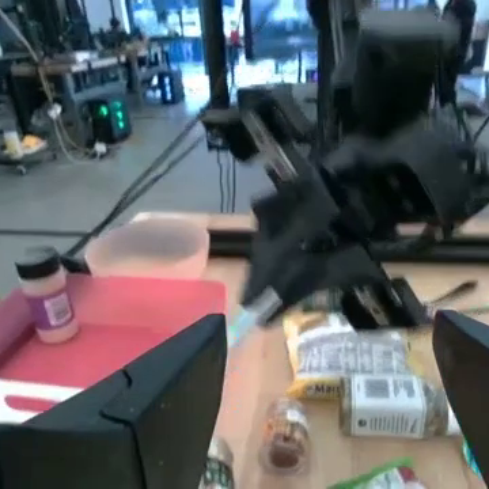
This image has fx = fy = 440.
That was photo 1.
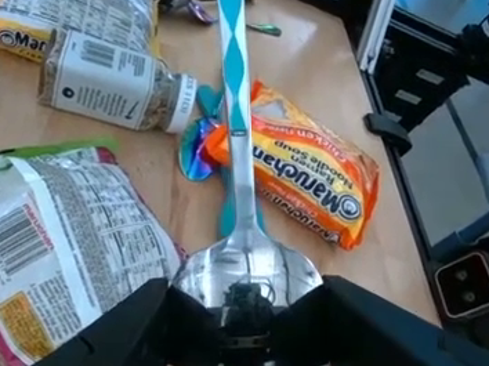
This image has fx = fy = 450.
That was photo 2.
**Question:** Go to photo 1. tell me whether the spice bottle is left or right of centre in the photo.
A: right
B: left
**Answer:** A

